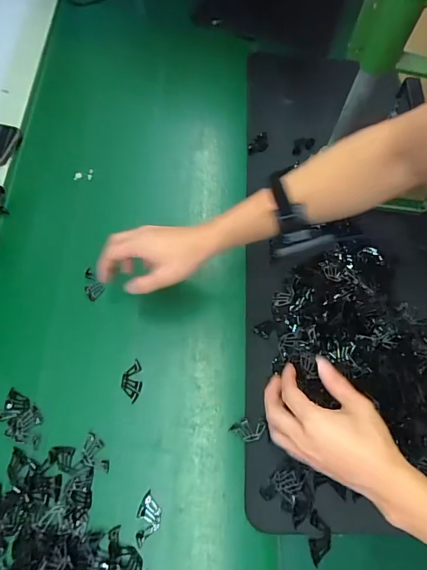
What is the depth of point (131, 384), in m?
0.481
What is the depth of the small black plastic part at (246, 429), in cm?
46.1
